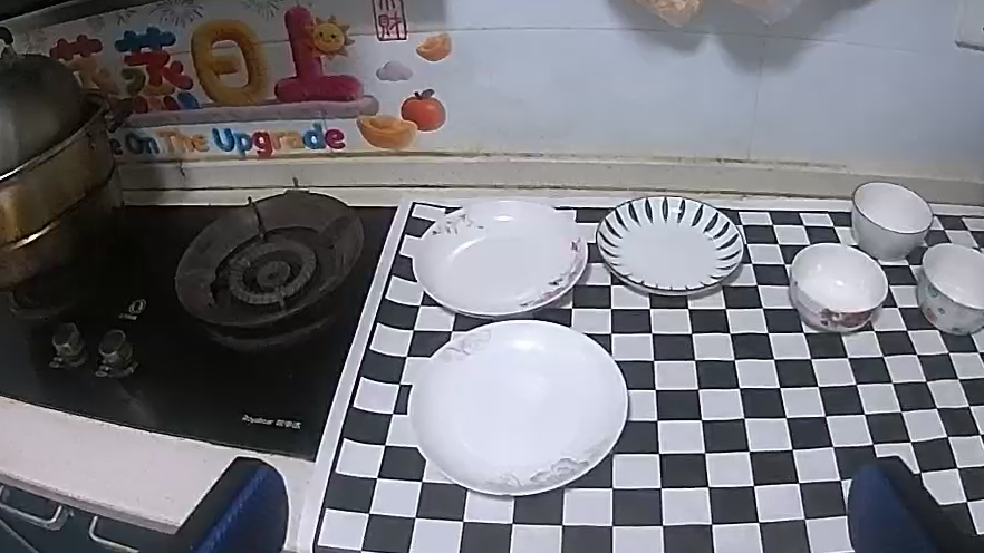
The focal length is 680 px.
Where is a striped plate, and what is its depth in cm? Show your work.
Location: (669, 243)
Edges: (597, 246), (745, 246)
Size in the image = 745 - 597 = 148 px
Real size ≈ 18.6 cm
Distance from the camera = focal length · real size / size in the image = 680 · 18.6 / 148 = 85.5 cm
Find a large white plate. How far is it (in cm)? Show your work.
Location: (519, 405)
Edges: (411, 429), (625, 386)
Size in the image = √((625 - 411)² + (429 - 386)²) = 218 px
Real size ≈ 21.1 cm
Distance from the camera = focal length · real size / size in the image = 680 · 21.1 / 218 = 65.8 cm
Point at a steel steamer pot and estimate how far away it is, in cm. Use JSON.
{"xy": [9, 163], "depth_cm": 62.1}
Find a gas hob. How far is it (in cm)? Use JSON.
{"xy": [260, 280], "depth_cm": 78.1}
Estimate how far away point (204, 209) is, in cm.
92.9
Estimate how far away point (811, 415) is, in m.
0.64
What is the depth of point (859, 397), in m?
0.66
